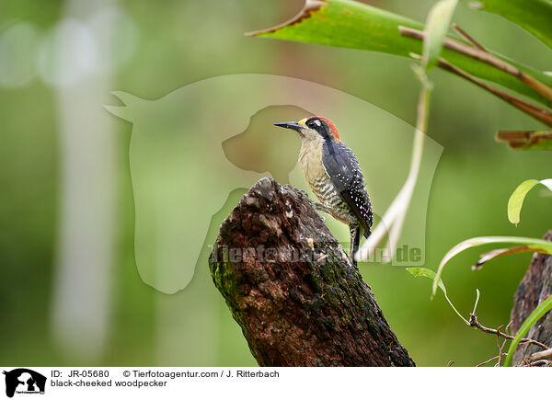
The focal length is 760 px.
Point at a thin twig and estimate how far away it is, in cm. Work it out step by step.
Location: (501, 334)
Edge pixels: (469, 321), (547, 348)
Span in pixels = sqrt((547 - 469)**2 + (348 - 321)**2) = 83 px
Real span ~ 9.3 cm
Depth = focal length * real span / span in pixels = 760 * 9.3 / 83 = 85.2 cm
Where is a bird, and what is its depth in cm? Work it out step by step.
Location: (333, 177)
Edge pixels: (305, 118), (355, 265)
Span in pixels = sqrt((355 - 305)**2 + (265 - 118)**2) = 155 px
Real span ~ 19.7 cm
Depth = focal length * real span / span in pixels = 760 * 19.7 / 155 = 96.6 cm
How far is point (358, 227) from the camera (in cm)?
98.2
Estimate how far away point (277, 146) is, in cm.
103.0
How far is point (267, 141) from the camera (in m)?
1.024
